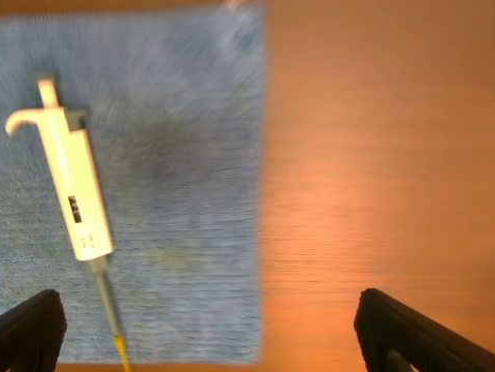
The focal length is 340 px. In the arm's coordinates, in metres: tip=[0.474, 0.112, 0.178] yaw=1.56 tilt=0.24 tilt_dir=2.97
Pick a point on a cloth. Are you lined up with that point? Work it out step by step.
Cloth: at (161, 70)
Going straight down, the gripper lands at: (207, 178)
Offset right in the image ≈ -0.037 m
Offset up in the image ≈ 0.087 m
Image right, in the arm's axes = (cos(yaw), sin(yaw)) = (cos(1.56), sin(1.56)) = (0.011, 1.000)
Image up, in the arm's axes = (-sin(yaw), cos(yaw)) = (-1.000, 0.011)
Move = offset right × image right + offset up × image up = -0.037 × (0.011, 1.000) + 0.087 × (-1.000, 0.011) = (-0.087, -0.036) m
Target = tip + move = (0.474, 0.112) + (-0.087, -0.036) = (0.387, 0.076) m
Distance to move = √((-0.087)² + (-0.036)²) = 0.094 m
Lined up (within 0.02 m)? 0.094 ≥ 0.02, so no
